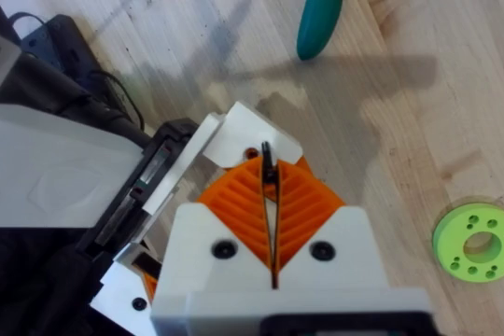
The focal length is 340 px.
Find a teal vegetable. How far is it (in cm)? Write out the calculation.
Location: (318, 29)
Opposite edges: (300, 24), (332, 33)
Size in pixels = √((332 - 300)² + (33 - 24)²) = 33 px
Physical size ≈ 3.3 cm
Distance = focal length · physical size / size in pixels = 340 · 3.3 / 33 = 34.0 cm
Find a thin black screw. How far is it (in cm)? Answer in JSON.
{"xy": [267, 161], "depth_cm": 18.7}
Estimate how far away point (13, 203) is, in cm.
15.6
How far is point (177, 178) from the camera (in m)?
0.20
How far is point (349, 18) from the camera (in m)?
0.34
